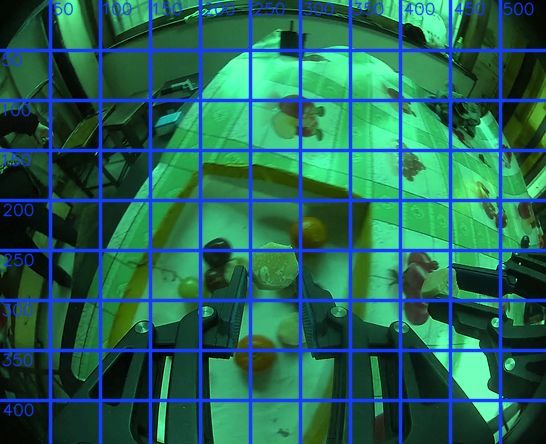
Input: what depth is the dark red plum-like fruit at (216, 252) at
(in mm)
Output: 182 millimetres
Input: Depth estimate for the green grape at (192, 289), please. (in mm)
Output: 169 millimetres
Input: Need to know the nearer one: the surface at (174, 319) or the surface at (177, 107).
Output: the surface at (174, 319)
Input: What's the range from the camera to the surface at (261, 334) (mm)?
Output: 171 millimetres
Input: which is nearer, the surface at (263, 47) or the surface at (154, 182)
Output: the surface at (154, 182)
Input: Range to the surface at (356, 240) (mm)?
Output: 210 millimetres
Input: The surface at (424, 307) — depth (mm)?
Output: 175 millimetres
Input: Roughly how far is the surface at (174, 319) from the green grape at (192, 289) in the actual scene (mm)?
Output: 43 millimetres
